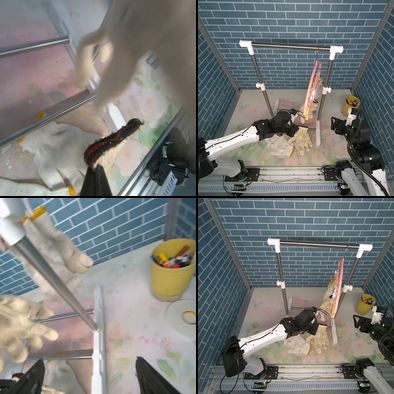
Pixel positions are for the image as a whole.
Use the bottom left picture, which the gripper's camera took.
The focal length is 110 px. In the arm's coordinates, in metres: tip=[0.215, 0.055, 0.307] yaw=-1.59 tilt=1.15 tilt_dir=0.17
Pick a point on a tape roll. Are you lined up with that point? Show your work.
Tape roll: pixel (190, 317)
Spot straight below the gripper: (128, 381)
Offset right in the picture ≈ 0.214 m
Offset up in the picture ≈ 0.145 m
Picture right, in the arm's axes = (cos(yaw), sin(yaw)) = (cos(-1.59), sin(-1.59)) = (-0.019, -1.000)
Picture up, in the arm's axes = (-sin(yaw), cos(yaw)) = (1.000, -0.019)
Move = offset right · picture right + offset up · picture up = 0.214 · (-0.019, -1.000) + 0.145 · (1.000, -0.019) = (0.141, -0.217) m
Target = tip + move = (0.215, 0.055) + (0.141, -0.217) = (0.356, -0.162) m
Distance to move = √(0.141² + (-0.217)²) = 0.259 m
Lined up (within 0.02 m)? 0.259 ≥ 0.02, so no
